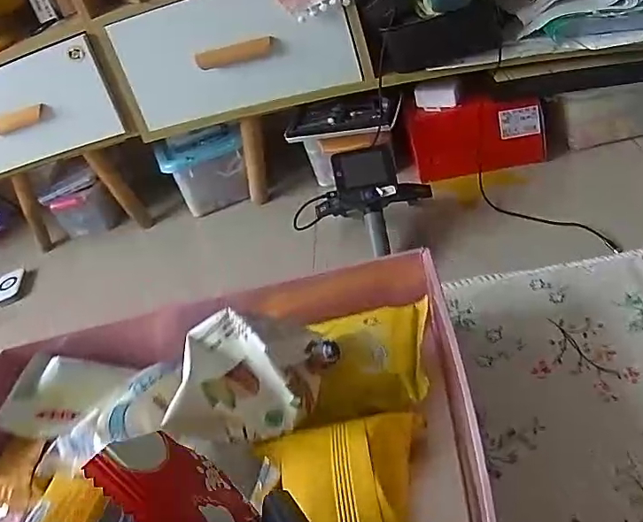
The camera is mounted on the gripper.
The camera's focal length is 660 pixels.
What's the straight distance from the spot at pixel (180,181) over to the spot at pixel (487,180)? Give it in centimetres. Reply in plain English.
Roughly 53.3 centimetres.
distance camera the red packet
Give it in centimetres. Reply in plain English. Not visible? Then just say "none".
That's 11.3 centimetres.
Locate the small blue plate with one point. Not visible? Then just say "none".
none
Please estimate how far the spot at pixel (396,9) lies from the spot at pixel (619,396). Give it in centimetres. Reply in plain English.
I get 78.1 centimetres.
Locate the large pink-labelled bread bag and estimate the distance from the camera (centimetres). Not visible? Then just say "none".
none
